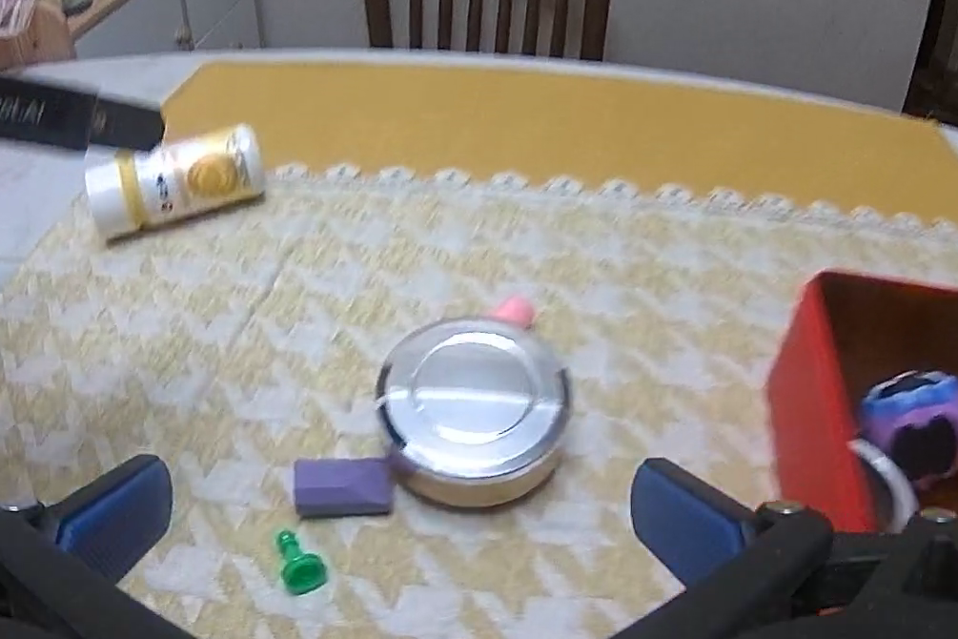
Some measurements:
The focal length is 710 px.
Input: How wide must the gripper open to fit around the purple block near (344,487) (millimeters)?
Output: 23 millimeters.
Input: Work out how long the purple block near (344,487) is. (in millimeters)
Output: 38 millimeters.
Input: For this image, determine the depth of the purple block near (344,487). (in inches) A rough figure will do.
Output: 10 inches.
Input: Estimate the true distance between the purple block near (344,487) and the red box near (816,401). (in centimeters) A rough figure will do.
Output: 18 centimeters.
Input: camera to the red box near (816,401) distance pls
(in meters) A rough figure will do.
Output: 0.24 meters.
